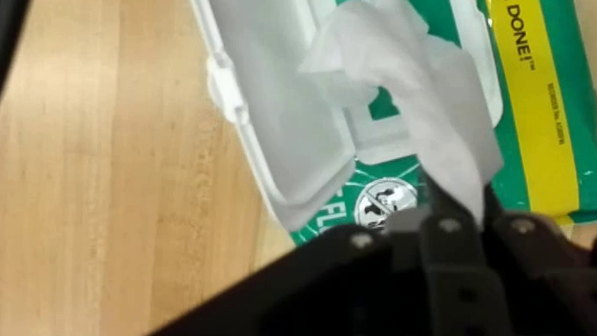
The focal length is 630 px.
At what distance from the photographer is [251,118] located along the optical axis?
217 mm

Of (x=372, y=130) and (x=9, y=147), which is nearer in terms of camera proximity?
(x=372, y=130)

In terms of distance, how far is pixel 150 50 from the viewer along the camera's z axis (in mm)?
319

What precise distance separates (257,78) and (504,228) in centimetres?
12.0

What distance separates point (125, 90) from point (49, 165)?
6.0cm

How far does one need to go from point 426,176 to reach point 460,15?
0.117 metres

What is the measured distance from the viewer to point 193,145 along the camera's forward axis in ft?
1.075

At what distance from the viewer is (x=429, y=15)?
0.811ft

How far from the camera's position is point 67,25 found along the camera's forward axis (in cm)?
32.2

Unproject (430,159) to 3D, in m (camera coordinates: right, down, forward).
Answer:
(0.032, -0.002, 0.152)

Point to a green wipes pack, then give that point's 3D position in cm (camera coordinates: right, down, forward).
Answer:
[563, 127], at (11.0, -1.7, 25.6)

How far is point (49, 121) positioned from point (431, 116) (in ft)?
0.800

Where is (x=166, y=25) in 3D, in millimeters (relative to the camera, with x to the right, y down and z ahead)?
(-65, -71, 315)

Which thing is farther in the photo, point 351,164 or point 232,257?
point 232,257

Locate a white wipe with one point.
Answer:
(396, 62)

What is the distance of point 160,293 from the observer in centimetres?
35.1

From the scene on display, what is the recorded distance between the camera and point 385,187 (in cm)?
27.3

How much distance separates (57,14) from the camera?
32.2cm

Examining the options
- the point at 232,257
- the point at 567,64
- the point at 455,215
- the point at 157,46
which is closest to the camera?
the point at 455,215
